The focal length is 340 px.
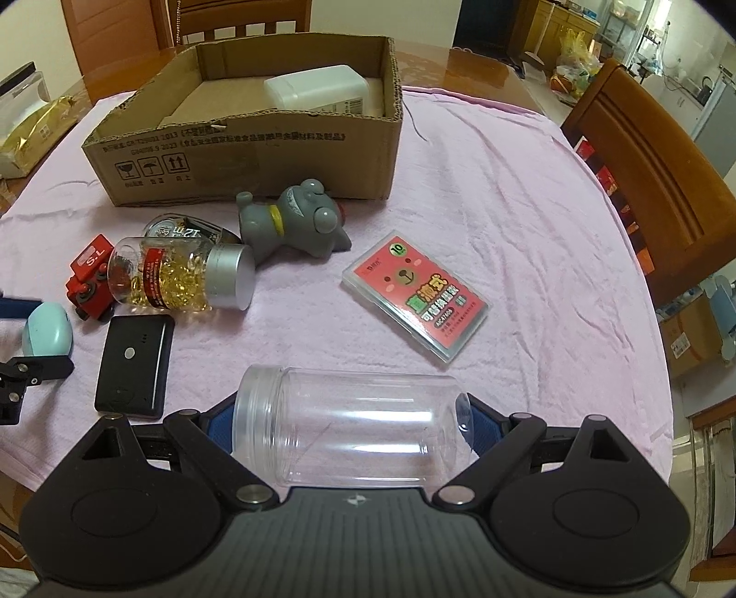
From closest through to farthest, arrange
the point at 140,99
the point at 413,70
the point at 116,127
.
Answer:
1. the point at 116,127
2. the point at 140,99
3. the point at 413,70

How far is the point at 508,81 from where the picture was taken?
0.435 metres

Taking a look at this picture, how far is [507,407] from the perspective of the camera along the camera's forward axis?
186 mm

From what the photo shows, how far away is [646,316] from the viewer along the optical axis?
0.727ft

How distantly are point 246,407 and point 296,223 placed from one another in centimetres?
12.5

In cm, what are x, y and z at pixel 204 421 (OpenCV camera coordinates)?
(-4.8, 3.3, 9.7)

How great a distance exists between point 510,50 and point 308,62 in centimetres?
377.2

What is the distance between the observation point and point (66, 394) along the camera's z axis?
0.545ft

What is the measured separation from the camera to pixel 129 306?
0.201 meters

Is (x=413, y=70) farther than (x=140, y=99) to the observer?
Yes

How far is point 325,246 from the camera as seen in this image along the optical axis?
0.214 meters

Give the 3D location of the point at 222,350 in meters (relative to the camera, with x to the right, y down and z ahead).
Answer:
(-0.079, 0.021, 0.192)

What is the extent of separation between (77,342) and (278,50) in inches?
15.00

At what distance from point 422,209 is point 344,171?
7.0 centimetres

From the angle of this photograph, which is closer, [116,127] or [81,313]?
[81,313]

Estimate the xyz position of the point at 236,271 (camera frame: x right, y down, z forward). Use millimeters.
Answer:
(-64, -24, 174)

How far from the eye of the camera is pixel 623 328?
0.214 m

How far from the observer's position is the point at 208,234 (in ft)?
0.721

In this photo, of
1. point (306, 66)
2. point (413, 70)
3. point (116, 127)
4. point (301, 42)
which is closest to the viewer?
point (116, 127)

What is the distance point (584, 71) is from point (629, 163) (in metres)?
3.195

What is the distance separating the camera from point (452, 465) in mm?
108

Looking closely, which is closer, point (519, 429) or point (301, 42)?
point (519, 429)

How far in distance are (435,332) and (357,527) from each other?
0.157 m
